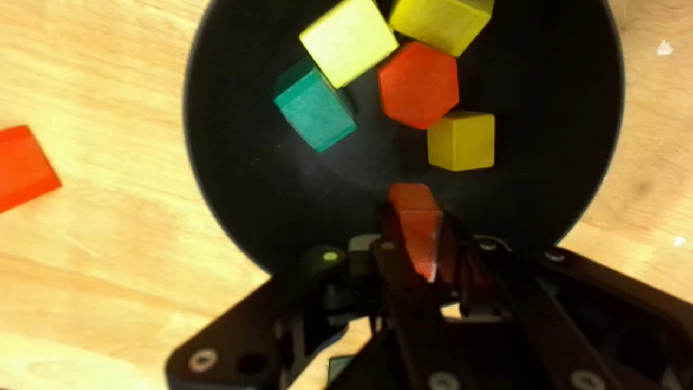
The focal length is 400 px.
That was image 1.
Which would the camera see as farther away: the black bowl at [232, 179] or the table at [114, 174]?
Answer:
the table
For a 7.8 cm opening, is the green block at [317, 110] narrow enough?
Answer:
yep
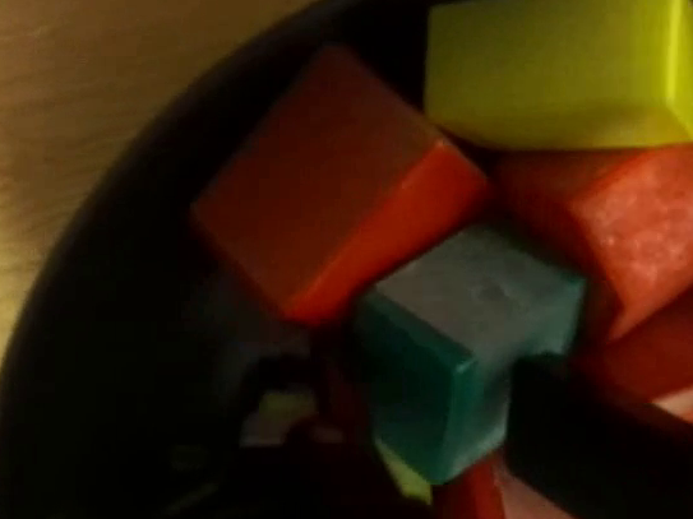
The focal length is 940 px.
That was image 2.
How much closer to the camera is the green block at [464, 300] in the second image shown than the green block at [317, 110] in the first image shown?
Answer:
3.4 cm
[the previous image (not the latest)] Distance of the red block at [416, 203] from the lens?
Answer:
16.2 cm
